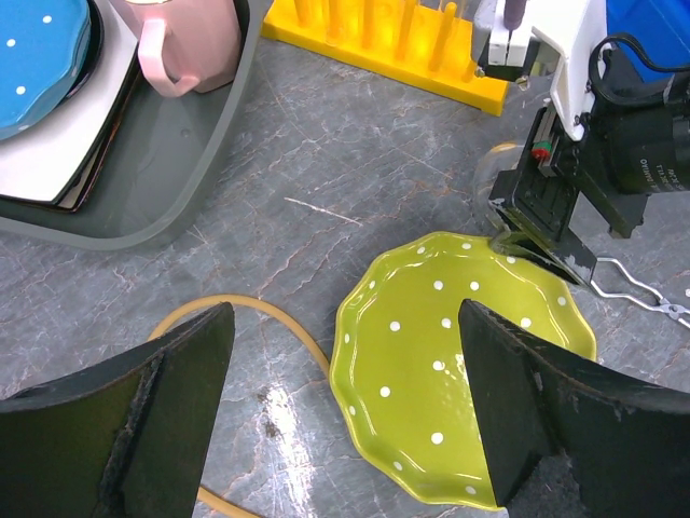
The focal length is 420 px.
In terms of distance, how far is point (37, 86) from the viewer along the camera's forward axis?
31.6 centimetres

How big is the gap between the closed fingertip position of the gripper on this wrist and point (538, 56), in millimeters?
141

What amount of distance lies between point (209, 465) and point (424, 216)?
0.834 feet

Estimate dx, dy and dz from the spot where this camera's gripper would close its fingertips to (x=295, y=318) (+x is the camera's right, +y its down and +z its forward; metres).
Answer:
(-0.042, 0.027, 0.184)

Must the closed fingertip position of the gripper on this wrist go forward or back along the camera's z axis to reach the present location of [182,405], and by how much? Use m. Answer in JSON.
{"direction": "back", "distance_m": 0.046}

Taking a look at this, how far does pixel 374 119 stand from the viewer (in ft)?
1.240

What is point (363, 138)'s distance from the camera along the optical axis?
37.3 cm

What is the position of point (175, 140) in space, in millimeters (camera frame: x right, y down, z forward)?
(-154, -105, 368)

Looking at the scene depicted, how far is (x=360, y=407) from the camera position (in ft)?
1.003

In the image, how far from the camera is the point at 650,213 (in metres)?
0.359

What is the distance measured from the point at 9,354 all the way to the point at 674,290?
53.3cm

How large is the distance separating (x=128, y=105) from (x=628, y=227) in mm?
391

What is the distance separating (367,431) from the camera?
0.300 m

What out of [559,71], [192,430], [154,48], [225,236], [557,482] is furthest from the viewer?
[225,236]

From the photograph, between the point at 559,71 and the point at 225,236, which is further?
the point at 225,236

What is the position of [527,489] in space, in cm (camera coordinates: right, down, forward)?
(3.9, 5.1, 9.3)

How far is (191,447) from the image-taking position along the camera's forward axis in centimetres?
10.9

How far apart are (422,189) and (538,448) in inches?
11.54

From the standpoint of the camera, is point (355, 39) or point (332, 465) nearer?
point (332, 465)

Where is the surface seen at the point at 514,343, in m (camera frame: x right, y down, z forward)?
(0.040, 0.020, 0.102)

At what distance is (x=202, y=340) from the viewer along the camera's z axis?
11.7 cm

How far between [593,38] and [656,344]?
0.832ft

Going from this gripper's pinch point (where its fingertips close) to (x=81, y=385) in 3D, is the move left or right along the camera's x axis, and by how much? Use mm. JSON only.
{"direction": "left", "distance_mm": 49}

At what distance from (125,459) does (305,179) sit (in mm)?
304

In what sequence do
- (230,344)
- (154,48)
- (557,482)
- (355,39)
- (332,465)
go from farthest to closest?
(355,39), (332,465), (154,48), (230,344), (557,482)

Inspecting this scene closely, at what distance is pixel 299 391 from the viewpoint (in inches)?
12.59

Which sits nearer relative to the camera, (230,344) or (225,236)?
(230,344)
